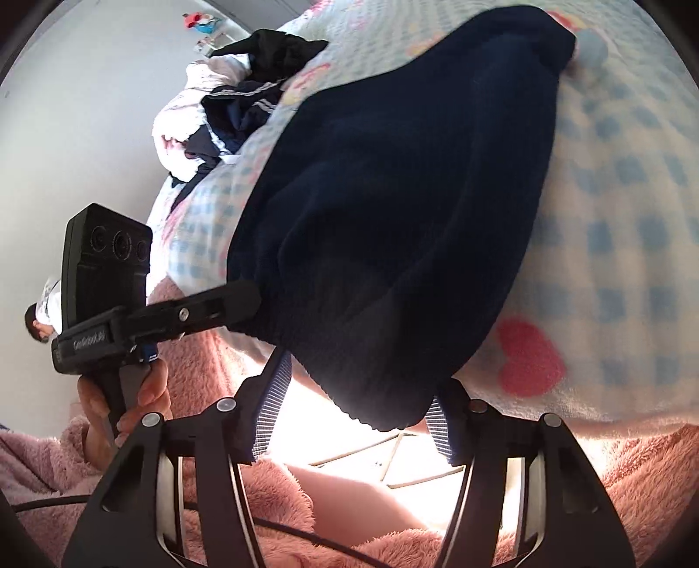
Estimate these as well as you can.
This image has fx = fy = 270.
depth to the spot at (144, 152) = 1.452 metres.
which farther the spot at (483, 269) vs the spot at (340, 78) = The spot at (340, 78).
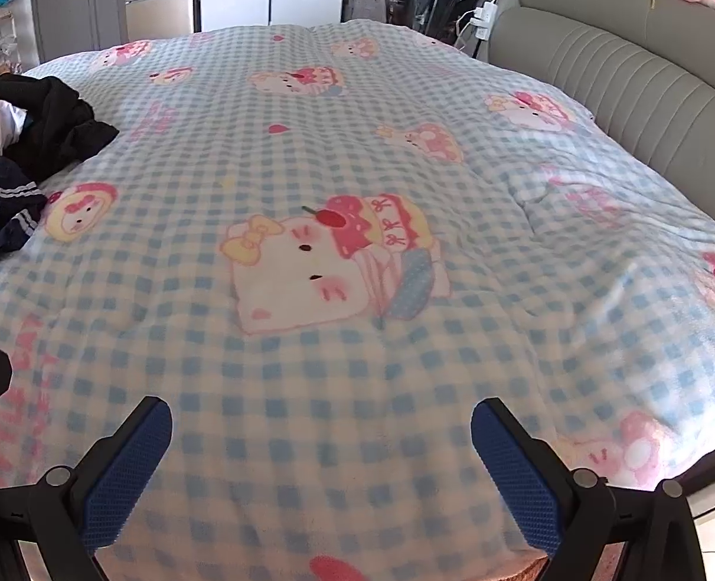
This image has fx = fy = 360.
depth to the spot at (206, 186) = 0.395 metres.
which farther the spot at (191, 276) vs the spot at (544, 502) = The spot at (191, 276).
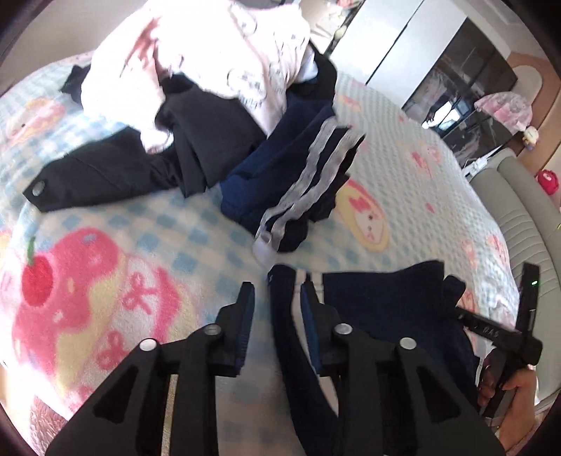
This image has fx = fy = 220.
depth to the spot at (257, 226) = 0.174 metres.
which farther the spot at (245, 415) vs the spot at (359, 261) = The spot at (359, 261).
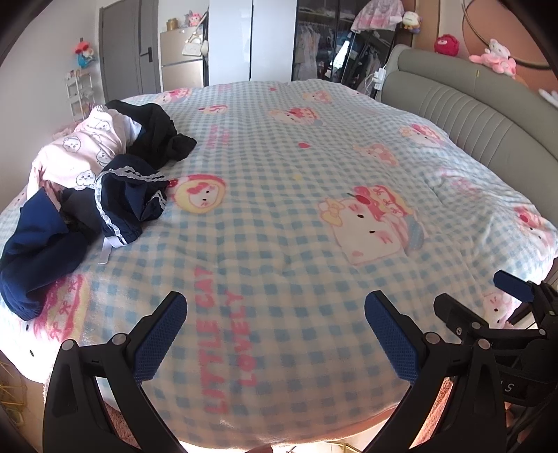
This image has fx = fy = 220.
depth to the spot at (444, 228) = 0.344 metres.
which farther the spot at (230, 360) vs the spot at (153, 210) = The spot at (153, 210).
